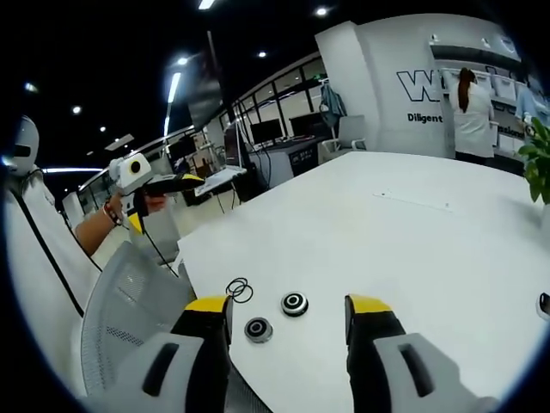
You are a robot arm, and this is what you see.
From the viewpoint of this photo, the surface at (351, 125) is 215 centimeters away.
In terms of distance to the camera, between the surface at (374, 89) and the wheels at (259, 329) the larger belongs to the surface at (374, 89).
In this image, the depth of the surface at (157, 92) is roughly 243 centimeters.
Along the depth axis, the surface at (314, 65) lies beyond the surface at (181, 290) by 246 centimeters.
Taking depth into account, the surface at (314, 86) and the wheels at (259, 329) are 403 centimeters apart.
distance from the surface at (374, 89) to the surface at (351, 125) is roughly 64 centimeters
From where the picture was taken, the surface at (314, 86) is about 308 centimeters away.
